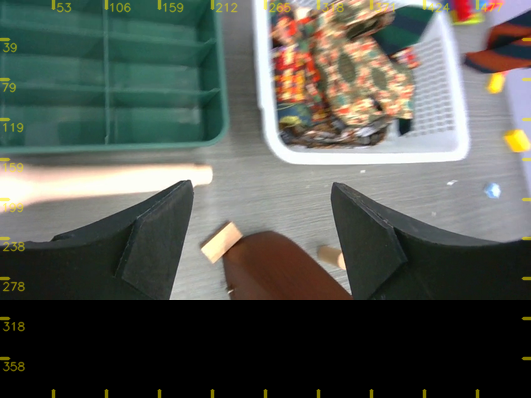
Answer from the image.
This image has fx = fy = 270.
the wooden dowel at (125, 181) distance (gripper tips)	0.209 m
